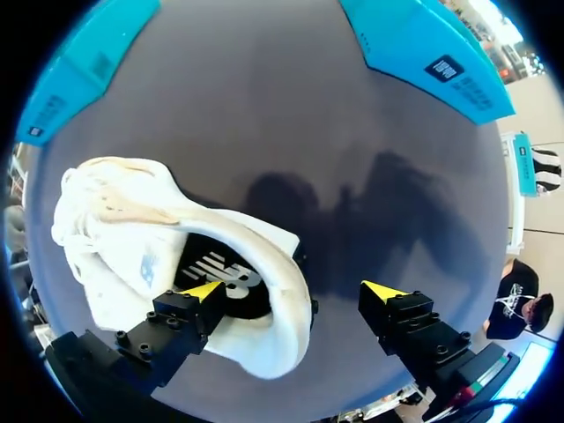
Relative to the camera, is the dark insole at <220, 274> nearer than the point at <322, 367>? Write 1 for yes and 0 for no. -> 1
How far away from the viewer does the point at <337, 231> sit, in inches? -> 7.4 in
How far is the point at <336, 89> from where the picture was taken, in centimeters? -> 17.9 cm
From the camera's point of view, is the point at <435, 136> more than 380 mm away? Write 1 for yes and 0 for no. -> 0
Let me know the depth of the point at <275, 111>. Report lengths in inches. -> 6.7 in
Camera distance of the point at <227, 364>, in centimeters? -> 17.4 cm
